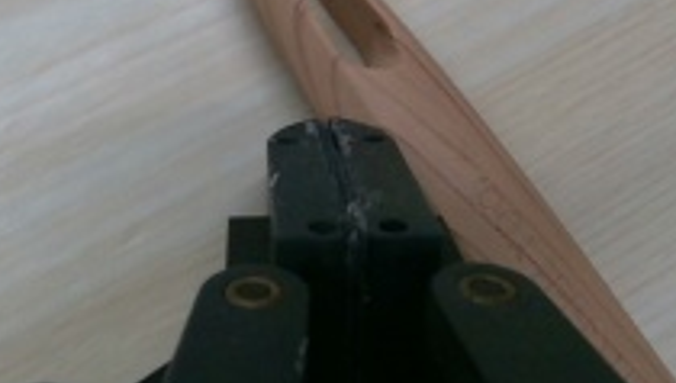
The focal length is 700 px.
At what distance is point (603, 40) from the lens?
126 mm

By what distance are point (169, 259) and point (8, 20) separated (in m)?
0.047

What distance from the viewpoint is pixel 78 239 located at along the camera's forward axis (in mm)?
110

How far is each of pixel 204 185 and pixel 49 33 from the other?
1.40 inches

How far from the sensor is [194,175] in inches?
4.45

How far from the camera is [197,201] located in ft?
0.371

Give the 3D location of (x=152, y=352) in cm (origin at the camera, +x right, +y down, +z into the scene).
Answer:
(-3.0, 2.6, 11.2)

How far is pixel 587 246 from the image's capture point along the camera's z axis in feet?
0.414

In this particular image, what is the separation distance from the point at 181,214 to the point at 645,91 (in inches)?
3.30

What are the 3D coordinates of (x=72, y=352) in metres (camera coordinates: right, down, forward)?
(-0.042, 0.025, 0.109)

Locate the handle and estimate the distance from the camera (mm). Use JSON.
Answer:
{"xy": [426, 127], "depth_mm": 99}

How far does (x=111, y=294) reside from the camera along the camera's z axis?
0.111 meters

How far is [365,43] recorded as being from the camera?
10.5 centimetres

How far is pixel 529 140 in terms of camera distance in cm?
12.4

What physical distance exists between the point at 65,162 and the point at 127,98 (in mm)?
14
